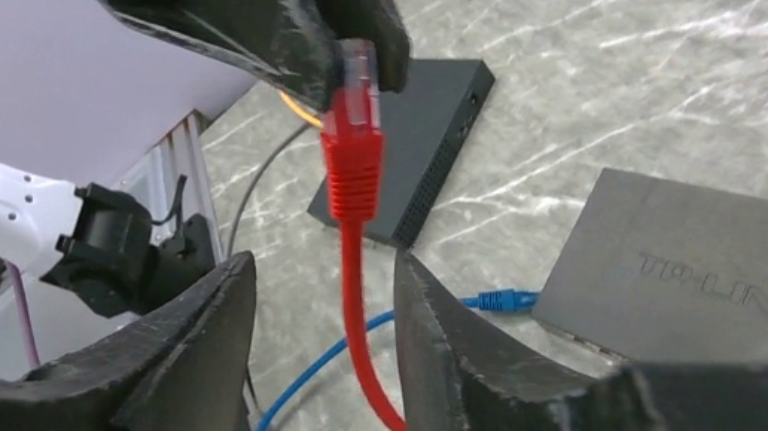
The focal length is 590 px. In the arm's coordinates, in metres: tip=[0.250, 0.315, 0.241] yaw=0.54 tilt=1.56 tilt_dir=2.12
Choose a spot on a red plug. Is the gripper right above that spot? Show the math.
Red plug: pixel (353, 143)
Where the gripper would land: (339, 277)
Gap right in the picture: about 0.027 m
Gap up in the picture: about 0.010 m
Picture right, in the arm's axes = (cos(yaw), sin(yaw)) = (cos(0.54), sin(0.54)) = (0.858, 0.514)
Picture up, in the arm's axes = (-sin(yaw), cos(yaw)) = (-0.514, 0.858)
Move = gap right * picture right + gap up * picture up = 0.027 * (0.858, 0.514) + 0.010 * (-0.514, 0.858) = (0.018, 0.022) m
Goal = tip + move = (0.250, 0.315) + (0.018, 0.022) = (0.268, 0.337) m
Length of the move = sqrt(0.018^2 + 0.022^2) = 0.028 m
Lined up (within 0.02 m)? 0.028 >= 0.02, so no
